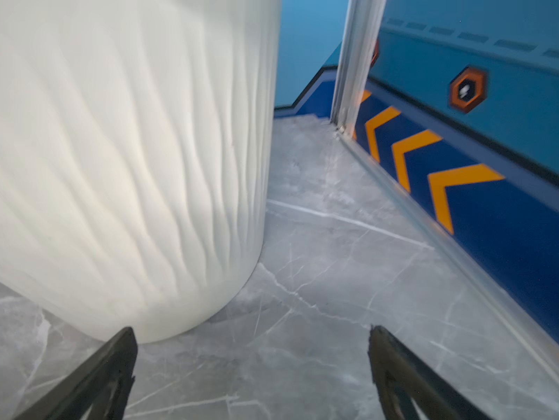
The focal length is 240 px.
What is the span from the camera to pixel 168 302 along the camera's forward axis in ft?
0.495

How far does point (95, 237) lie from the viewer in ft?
0.311

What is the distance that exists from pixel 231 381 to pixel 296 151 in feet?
1.022

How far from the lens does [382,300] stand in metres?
0.224

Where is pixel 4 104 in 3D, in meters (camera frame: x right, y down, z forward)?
(-0.075, -0.027, 0.055)

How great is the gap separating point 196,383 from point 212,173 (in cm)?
14.8

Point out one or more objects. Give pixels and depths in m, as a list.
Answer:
- white bin [87,163]: 0.074 m

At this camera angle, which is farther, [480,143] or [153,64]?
[480,143]

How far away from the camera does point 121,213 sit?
0.093 metres

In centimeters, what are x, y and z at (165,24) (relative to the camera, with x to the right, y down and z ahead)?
(-3.4, -5.2, 6.6)

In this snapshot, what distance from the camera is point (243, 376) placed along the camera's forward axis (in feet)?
0.570

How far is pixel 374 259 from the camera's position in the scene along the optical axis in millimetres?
254

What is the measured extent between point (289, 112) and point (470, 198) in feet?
1.087

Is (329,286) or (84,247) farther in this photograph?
(329,286)

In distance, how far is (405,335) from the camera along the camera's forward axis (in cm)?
20.5

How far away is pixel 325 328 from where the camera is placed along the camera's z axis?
7.99 inches

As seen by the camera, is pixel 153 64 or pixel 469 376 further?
pixel 469 376

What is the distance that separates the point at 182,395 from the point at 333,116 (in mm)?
507
